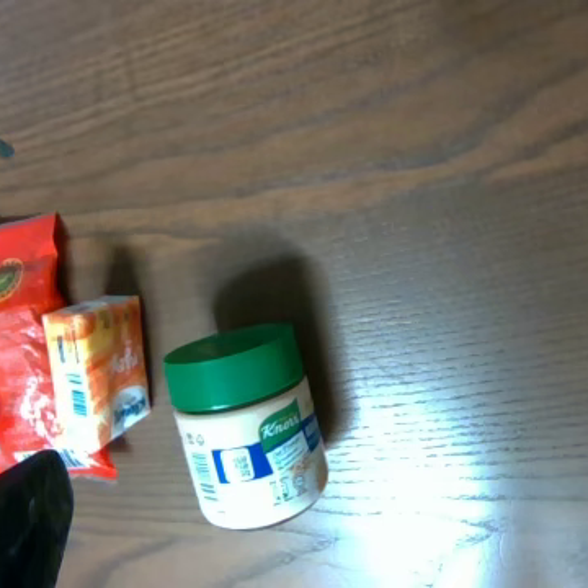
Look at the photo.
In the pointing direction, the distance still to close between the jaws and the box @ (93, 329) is 17 centimeters.
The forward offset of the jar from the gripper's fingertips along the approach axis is 12 centimeters.
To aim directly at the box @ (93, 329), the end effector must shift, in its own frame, down.
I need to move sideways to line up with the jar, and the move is 4 centimeters to the left.
